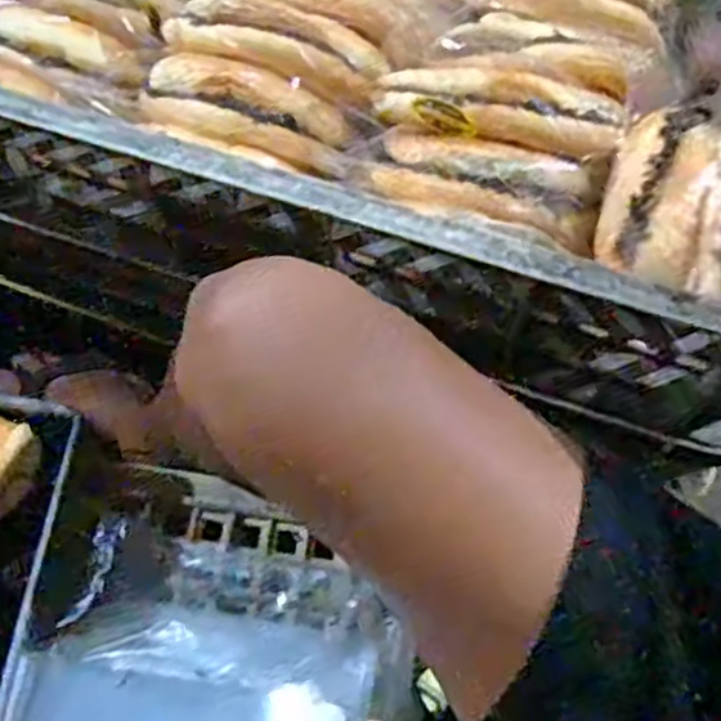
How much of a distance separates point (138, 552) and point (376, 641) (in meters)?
0.137

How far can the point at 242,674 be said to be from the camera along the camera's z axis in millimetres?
478

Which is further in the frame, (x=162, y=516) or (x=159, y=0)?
(x=159, y=0)

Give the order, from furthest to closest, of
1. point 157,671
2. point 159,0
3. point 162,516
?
point 159,0 > point 162,516 > point 157,671

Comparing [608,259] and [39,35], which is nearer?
[608,259]

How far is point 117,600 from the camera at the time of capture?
0.482 meters

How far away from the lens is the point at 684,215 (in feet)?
1.533

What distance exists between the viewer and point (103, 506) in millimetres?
494

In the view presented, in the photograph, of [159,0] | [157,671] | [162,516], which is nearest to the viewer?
[157,671]

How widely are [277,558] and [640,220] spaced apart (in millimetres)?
273

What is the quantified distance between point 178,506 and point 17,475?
0.091 meters

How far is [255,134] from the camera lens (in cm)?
50.7

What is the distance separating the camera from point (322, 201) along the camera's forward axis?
0.404 m

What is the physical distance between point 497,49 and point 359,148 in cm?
10.2

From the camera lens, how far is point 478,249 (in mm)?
393

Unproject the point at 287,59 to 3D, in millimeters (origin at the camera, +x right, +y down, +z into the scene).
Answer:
(-44, -182, 520)

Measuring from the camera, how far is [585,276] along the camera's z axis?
15.21 inches

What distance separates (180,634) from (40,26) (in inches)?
14.85

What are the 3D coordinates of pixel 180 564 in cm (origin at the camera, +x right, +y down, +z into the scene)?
(-10.0, 11.2, 50.9)

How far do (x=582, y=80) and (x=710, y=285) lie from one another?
14.5cm

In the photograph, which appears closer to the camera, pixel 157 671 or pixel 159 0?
pixel 157 671

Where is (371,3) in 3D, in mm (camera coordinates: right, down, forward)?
(7, -227, 544)

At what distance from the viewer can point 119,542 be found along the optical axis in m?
0.493
